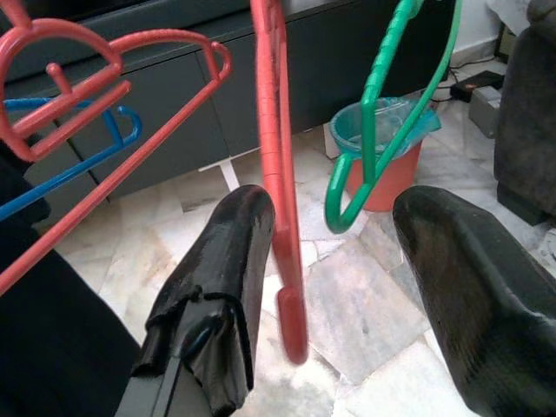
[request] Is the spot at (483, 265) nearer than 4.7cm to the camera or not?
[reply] no
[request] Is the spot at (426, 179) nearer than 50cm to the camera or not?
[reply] no
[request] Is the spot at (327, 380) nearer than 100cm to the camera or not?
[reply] yes
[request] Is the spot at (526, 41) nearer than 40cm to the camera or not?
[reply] no
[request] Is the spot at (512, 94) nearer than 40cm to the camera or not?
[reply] no
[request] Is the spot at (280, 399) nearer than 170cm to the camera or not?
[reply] yes
